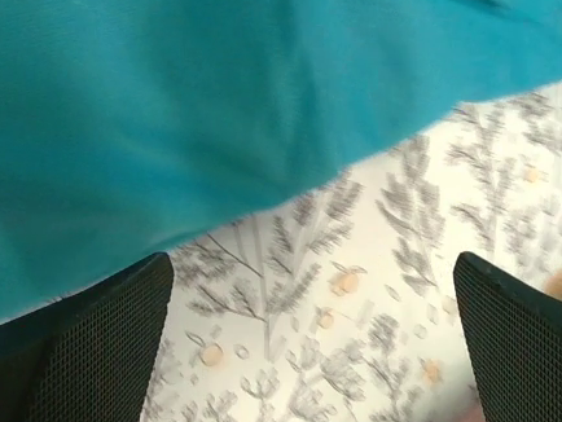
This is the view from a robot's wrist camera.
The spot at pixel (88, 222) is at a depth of 171 mm.
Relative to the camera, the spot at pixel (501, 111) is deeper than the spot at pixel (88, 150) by 93 mm.
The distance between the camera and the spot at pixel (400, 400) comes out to 270 mm.
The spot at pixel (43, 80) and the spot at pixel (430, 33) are 149 mm apart.
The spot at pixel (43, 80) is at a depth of 157 mm.
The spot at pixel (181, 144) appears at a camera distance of 181 mm.
